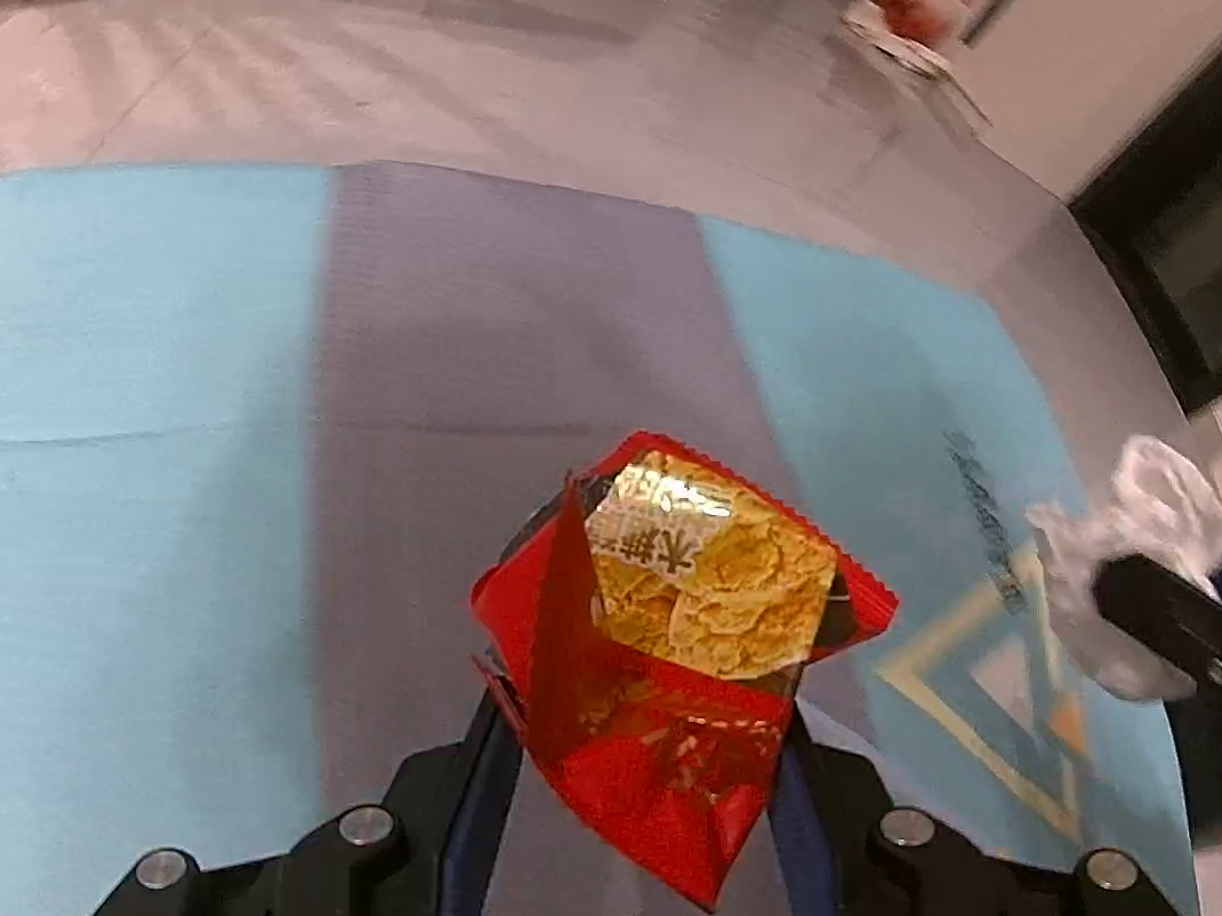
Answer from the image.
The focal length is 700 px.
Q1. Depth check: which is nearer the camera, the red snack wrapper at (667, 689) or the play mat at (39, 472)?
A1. the red snack wrapper

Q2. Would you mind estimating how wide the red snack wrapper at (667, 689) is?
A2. 5.3 cm

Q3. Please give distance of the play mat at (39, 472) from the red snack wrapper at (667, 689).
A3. 17.7 cm

